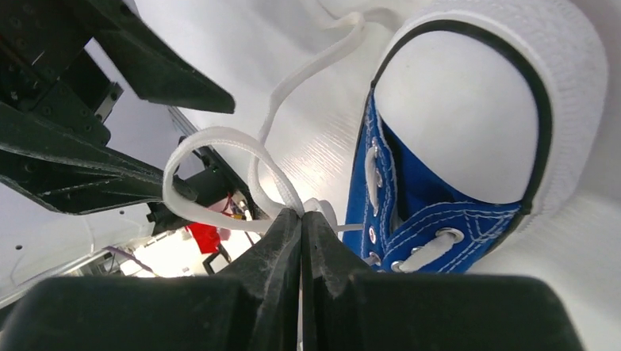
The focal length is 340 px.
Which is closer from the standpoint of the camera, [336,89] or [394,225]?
[394,225]

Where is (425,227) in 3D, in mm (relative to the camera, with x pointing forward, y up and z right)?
(133, -20, 44)

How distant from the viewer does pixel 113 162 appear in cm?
16.7

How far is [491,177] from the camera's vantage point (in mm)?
107

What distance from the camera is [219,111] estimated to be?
22.4 cm

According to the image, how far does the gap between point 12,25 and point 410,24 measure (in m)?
0.184

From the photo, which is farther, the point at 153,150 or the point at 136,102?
the point at 153,150

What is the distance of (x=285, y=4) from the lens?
8.77 inches

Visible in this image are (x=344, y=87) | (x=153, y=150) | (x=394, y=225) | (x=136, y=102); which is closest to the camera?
(x=394, y=225)

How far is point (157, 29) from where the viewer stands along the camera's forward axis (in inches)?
21.51

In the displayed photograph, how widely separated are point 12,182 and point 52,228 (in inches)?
13.37

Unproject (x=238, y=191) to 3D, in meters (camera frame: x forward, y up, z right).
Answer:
(0.574, -0.027, -0.121)

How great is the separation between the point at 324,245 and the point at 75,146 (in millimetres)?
134

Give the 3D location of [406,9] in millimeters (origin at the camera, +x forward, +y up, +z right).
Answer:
(150, 73, 42)

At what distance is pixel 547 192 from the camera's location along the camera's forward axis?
10.7 cm

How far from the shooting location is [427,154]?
0.121 m

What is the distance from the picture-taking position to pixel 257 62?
29.8 cm

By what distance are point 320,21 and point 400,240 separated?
13.5 centimetres

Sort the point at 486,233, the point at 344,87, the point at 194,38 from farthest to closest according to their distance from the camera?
the point at 194,38 → the point at 344,87 → the point at 486,233

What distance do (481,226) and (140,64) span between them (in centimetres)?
20.1

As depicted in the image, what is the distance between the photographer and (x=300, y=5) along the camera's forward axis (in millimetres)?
210

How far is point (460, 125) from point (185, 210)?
0.407ft

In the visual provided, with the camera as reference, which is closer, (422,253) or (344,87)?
(422,253)
